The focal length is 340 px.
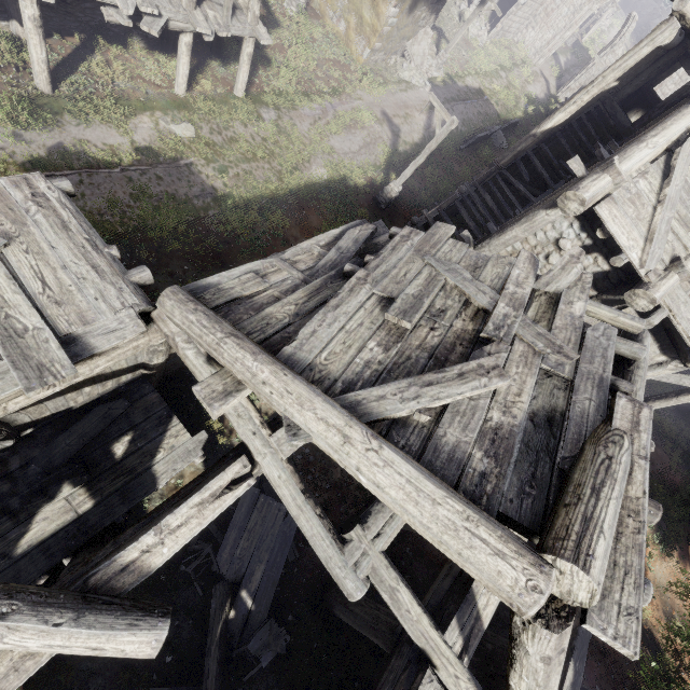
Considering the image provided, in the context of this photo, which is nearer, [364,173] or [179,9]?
[179,9]

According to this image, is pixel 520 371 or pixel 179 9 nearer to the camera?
pixel 520 371

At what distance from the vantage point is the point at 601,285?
833 cm

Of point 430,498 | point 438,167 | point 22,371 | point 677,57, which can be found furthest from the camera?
point 438,167

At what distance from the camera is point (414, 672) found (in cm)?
502

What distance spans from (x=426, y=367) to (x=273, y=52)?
2010 centimetres

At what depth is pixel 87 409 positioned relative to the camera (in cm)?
640

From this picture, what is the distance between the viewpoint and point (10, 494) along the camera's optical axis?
554 cm

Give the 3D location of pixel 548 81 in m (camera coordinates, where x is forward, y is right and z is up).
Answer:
(33.66, 19.83, 25.72)

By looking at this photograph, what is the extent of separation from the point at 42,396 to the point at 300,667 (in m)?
7.57

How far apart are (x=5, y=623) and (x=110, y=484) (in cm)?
358

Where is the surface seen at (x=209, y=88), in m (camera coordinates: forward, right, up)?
(13.86, -5.44, 10.29)

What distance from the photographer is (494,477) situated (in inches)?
131

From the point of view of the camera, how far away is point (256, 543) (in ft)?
25.2

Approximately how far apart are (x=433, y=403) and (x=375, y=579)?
313 cm

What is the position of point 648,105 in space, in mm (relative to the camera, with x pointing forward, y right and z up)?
(14289, 12570, 9935)

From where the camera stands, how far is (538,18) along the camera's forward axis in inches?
1246

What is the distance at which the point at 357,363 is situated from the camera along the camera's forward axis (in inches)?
163

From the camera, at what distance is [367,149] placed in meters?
17.7

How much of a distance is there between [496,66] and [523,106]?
13.6 ft

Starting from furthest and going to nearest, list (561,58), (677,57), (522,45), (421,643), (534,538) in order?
(561,58) > (522,45) > (677,57) > (421,643) > (534,538)

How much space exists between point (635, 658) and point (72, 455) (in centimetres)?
773

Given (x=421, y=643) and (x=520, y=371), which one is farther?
(x=421, y=643)
